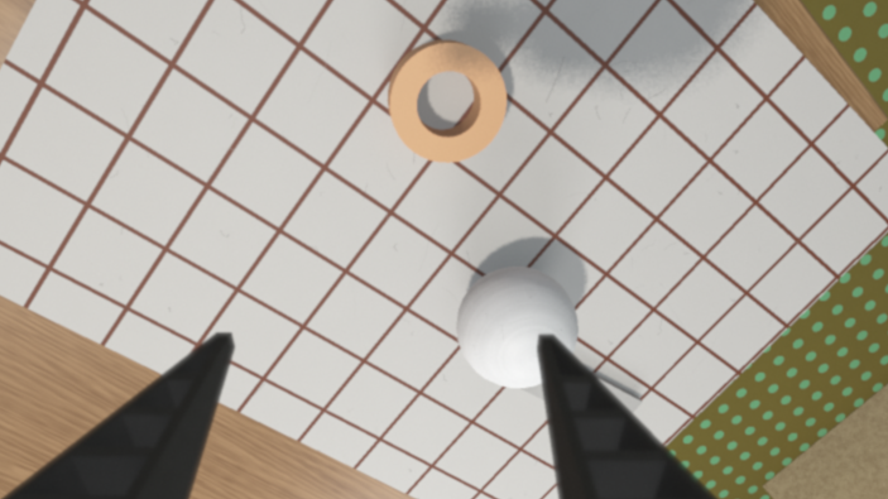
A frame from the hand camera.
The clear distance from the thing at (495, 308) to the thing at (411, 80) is 0.064 metres.
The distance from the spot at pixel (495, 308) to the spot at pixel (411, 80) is 0.121 metres.
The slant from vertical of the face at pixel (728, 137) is 90°.
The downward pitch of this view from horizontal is 65°.
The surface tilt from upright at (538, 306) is 41°.
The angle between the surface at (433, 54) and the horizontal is 1°.
